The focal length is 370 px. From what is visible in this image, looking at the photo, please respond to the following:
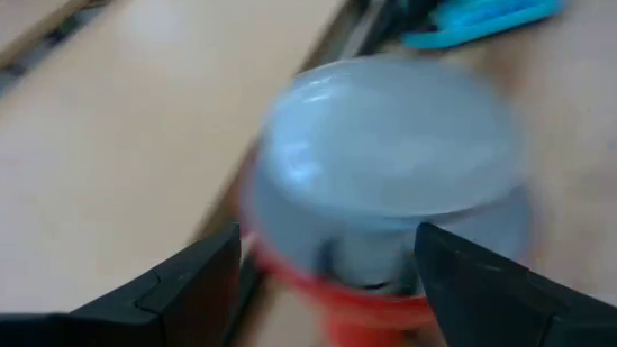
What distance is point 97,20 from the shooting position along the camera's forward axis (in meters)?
0.881

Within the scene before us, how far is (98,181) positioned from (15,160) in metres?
0.226

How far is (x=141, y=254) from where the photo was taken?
331mm

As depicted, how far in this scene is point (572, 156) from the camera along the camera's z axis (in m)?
0.277

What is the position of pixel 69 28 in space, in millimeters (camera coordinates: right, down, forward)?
(-622, -377, 919)

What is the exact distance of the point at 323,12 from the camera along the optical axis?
0.530 m

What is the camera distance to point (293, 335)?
0.254 metres

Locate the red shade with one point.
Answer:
[371, 307]

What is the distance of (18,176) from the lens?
0.504m

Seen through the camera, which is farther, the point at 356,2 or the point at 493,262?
the point at 356,2

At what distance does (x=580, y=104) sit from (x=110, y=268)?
17.10 inches

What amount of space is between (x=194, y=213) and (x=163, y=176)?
0.082 m

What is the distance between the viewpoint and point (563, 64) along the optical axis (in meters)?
0.337

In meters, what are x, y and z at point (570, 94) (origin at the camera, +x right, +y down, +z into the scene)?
(0.222, -0.067, 0.313)

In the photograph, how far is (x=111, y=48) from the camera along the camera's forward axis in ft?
2.360

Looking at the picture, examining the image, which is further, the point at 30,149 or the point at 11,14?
the point at 11,14

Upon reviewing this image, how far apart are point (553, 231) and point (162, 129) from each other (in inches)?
16.65

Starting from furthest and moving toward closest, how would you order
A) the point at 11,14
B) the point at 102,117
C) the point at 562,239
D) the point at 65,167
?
the point at 11,14, the point at 102,117, the point at 65,167, the point at 562,239

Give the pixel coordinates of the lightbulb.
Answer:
(395, 149)
